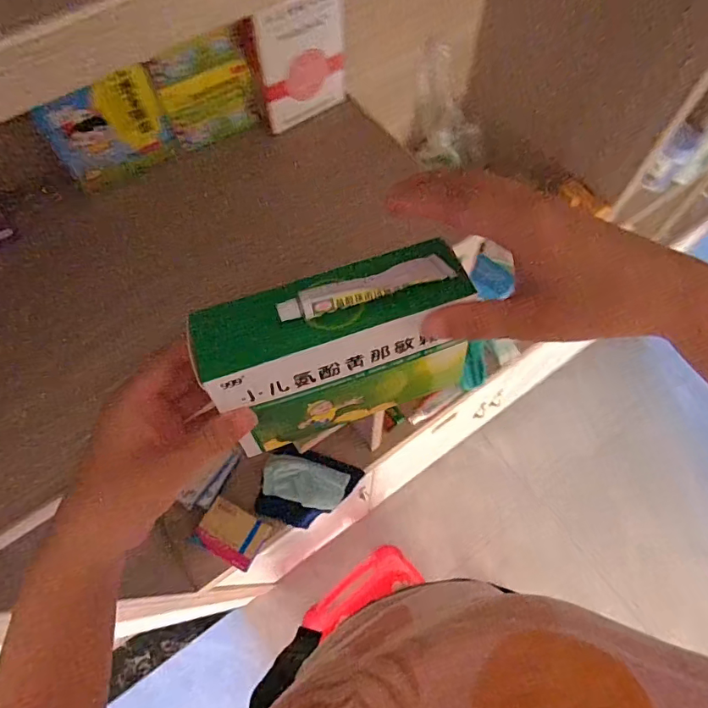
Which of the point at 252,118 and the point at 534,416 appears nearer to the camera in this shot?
the point at 252,118

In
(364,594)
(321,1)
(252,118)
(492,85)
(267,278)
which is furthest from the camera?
(364,594)

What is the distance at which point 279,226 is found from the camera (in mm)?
551

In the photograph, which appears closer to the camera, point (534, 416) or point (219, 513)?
point (219, 513)

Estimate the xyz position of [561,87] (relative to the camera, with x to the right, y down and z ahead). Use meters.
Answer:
(0.271, -0.349, 0.638)

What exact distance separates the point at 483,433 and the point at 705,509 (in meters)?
0.773

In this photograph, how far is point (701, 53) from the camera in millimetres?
470

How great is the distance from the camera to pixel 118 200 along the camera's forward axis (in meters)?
0.470

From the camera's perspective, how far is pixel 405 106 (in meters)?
0.716

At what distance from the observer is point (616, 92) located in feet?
1.887

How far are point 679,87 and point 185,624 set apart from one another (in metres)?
1.865

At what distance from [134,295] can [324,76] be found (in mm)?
294

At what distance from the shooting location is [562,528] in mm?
1729

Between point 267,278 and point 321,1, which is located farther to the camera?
point 267,278

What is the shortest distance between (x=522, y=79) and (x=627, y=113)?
16.7 cm

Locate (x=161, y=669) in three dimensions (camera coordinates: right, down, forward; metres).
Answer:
(-0.629, 1.030, 1.588)

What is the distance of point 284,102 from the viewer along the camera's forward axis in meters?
0.462

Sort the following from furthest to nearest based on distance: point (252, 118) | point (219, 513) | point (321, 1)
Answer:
point (219, 513) > point (252, 118) > point (321, 1)

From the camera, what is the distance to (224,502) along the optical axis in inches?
34.59

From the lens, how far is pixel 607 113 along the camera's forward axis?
600mm

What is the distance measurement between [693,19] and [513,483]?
1571mm

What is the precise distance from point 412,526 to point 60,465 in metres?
1.466

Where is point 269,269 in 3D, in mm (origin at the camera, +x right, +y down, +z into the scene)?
(-98, -98, 568)
